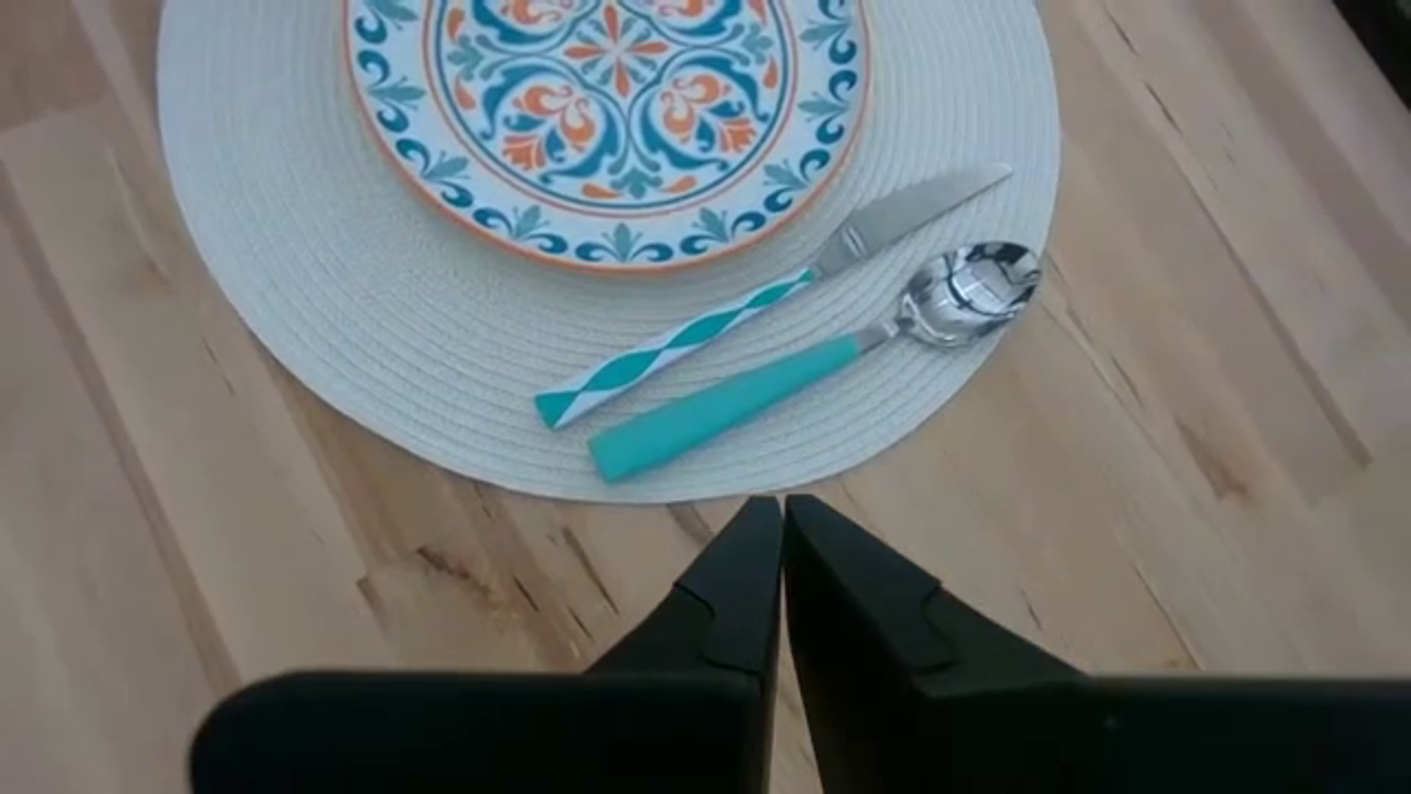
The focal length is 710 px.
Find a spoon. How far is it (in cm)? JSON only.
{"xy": [966, 294], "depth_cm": 27.1}
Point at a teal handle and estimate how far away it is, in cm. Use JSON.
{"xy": [669, 431], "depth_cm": 25.7}
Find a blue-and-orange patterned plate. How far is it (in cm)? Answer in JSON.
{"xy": [620, 131], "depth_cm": 28.2}
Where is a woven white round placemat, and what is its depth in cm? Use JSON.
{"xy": [424, 327], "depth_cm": 26.2}
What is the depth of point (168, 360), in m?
0.249
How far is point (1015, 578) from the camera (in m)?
0.279
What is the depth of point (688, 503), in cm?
26.6
